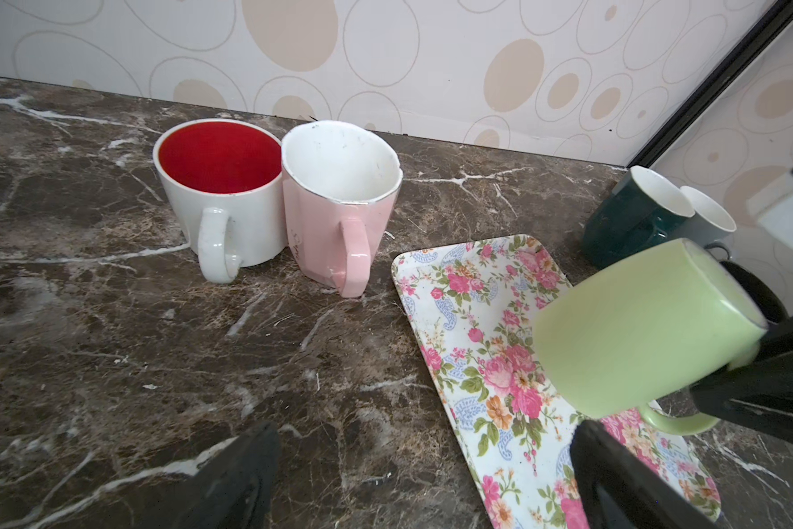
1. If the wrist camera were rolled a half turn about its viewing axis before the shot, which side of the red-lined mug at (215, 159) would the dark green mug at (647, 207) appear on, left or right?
Left.
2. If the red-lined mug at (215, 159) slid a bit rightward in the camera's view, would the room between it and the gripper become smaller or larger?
Smaller.
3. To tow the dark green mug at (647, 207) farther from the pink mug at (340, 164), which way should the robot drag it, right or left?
Right.
